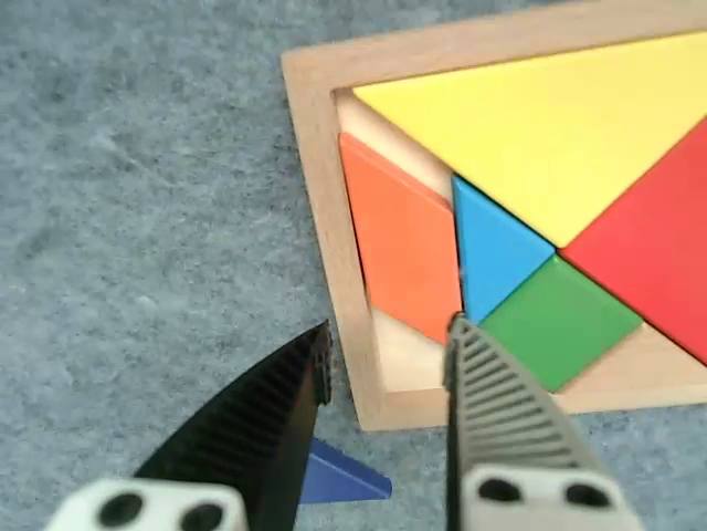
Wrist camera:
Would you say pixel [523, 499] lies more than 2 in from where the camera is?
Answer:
Yes
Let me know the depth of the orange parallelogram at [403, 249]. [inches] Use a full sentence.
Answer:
In this image, the depth of the orange parallelogram at [403, 249] is roughly 5.3 in.
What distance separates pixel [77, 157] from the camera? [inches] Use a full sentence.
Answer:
The depth of pixel [77, 157] is 5.4 in.
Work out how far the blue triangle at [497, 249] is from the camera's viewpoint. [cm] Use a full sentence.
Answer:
The blue triangle at [497, 249] appears at a camera distance of 13.2 cm.
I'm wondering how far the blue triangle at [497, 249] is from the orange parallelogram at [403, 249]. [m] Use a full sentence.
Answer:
The 3D distance between the orange parallelogram at [403, 249] and the blue triangle at [497, 249] comes to 0.025 m.
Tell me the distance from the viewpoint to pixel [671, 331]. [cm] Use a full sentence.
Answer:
The z-distance from the camera to pixel [671, 331] is 14.4 cm.
